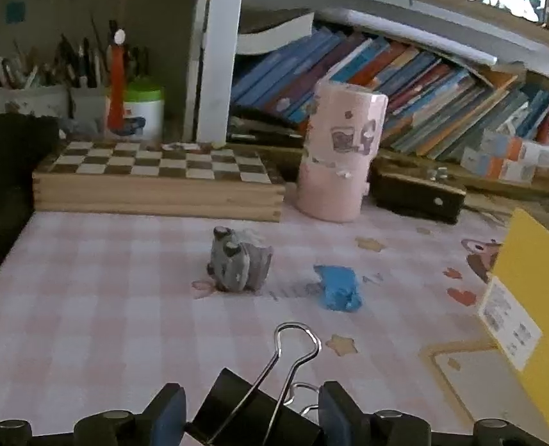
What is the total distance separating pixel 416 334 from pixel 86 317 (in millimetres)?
273

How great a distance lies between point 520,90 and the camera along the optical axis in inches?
32.95

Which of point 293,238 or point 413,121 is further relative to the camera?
point 413,121

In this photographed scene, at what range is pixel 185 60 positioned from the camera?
2.776 ft

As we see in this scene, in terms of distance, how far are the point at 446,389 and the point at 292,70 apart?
53.7 centimetres

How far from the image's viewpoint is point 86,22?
79.1cm

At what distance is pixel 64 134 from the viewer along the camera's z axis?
2.243 ft

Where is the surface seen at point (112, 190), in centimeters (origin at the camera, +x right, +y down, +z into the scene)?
(-17.6, -3.8, 50.4)

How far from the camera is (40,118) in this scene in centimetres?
60.0

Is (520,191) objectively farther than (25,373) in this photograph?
Yes

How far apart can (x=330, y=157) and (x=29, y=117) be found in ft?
1.366

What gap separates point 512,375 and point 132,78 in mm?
709

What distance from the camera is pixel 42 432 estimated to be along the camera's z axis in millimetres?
238

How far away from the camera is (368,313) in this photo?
0.411 m

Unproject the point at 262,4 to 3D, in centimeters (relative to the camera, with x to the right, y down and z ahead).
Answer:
(-1.9, -39.9, 80.8)

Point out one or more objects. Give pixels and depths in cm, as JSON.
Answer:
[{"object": "blue toy", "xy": [339, 288], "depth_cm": 40.4}, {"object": "black clip", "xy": [256, 432], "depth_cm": 13.3}, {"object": "chessboard", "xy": [157, 179], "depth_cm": 50.9}, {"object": "grey toy", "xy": [237, 268], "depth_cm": 39.5}, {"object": "pink checked mat", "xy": [99, 310], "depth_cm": 35.5}, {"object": "pink tin", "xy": [339, 159], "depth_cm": 55.2}]

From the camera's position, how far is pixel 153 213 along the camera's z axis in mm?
523

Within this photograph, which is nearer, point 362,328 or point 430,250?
point 362,328
